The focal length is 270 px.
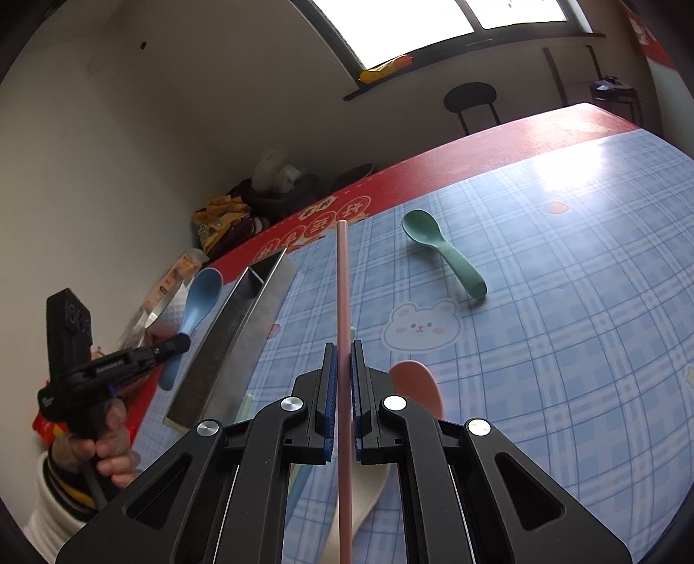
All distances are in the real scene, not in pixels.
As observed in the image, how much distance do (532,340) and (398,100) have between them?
1.189 meters

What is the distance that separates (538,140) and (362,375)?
454mm

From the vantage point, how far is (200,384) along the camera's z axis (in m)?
0.296

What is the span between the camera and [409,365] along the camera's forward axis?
161mm

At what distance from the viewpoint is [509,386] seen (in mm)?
131

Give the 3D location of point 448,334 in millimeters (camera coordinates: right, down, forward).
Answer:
(79, 34, 185)

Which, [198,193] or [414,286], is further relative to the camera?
[198,193]

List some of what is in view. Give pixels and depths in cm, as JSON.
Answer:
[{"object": "pink chopstick", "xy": [343, 282], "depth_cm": 14.1}, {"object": "green spoon", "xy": [446, 252], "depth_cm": 21.9}, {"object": "pink spoon", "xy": [419, 382], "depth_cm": 15.3}, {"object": "cream spoon", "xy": [365, 495], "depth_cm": 12.0}]

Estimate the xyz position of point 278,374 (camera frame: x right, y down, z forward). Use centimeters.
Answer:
(-6.4, 8.7, 25.8)

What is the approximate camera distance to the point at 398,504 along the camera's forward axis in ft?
0.379

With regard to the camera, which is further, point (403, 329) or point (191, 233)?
point (191, 233)

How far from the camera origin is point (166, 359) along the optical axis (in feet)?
0.707

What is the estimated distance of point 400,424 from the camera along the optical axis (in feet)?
0.232

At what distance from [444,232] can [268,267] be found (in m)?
0.266

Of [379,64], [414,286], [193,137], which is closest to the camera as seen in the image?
[414,286]

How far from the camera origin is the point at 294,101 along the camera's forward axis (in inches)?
40.22

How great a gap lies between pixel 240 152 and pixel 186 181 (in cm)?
33.3

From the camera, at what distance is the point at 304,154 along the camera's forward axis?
3.922 ft
